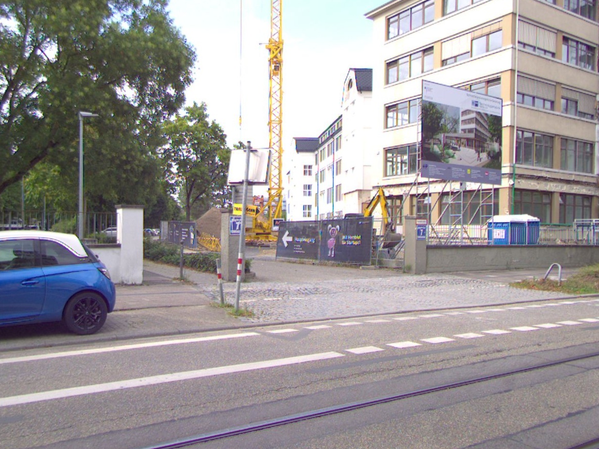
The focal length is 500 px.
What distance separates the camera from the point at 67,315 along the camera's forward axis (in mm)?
6938

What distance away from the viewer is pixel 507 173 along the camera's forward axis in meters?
38.4

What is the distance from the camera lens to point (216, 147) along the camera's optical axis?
4029 cm

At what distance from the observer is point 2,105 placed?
1610cm

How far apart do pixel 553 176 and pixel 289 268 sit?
31.9 meters

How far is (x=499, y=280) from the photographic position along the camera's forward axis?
1656 cm

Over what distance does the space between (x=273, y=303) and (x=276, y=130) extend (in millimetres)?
34461

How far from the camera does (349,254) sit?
68.9ft

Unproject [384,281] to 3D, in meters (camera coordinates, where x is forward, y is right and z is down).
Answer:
(14.86, 2.37, 1.59)

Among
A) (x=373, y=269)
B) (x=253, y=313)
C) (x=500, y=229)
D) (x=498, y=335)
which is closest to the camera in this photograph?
(x=498, y=335)

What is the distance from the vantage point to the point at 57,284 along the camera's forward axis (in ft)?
22.2

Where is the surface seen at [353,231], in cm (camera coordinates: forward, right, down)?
(2096, 211, 30)

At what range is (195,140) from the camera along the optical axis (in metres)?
40.8

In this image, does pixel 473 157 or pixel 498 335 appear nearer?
pixel 498 335

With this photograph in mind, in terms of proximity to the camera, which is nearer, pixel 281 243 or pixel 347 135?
pixel 281 243

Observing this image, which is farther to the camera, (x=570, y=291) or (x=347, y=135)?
(x=347, y=135)

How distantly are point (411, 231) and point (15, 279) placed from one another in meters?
14.3

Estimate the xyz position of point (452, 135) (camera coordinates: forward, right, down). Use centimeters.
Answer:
(2072, 588, -333)

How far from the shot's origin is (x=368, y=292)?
12958mm

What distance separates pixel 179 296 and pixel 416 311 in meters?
4.77

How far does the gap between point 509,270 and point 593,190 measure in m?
30.9

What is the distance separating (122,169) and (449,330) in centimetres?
1366

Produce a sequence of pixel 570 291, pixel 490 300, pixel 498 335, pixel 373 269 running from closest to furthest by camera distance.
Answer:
pixel 498 335, pixel 490 300, pixel 570 291, pixel 373 269
